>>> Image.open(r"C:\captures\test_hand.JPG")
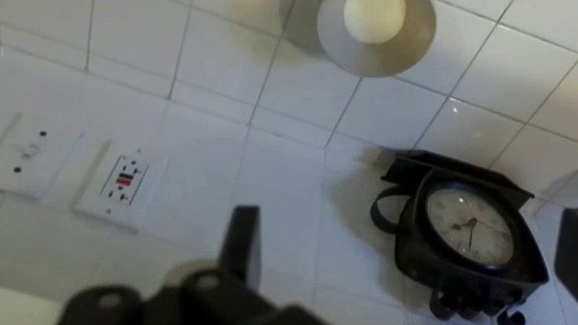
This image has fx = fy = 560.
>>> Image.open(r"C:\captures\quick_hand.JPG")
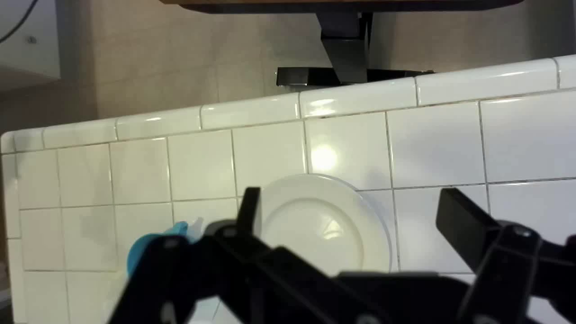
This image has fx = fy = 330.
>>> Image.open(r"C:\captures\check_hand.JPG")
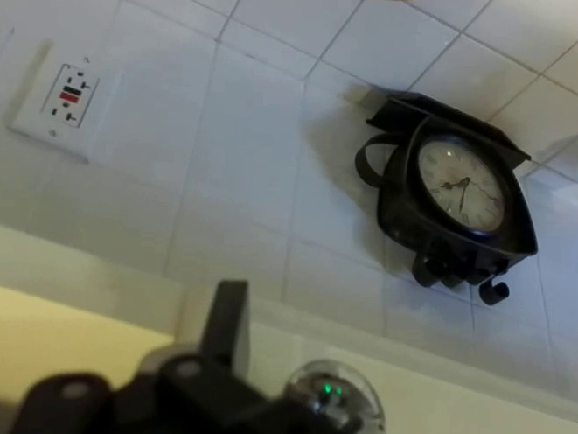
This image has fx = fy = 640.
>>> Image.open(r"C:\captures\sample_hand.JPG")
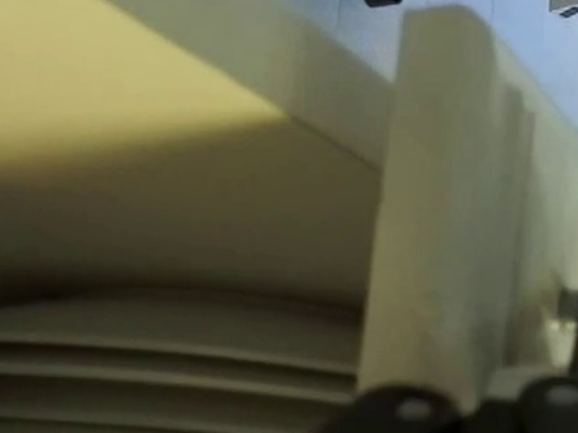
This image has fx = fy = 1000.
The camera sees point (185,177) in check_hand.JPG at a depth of 593 mm.
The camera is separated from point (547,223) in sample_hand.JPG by 182 mm.
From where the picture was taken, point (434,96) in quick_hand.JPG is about 424 mm away.
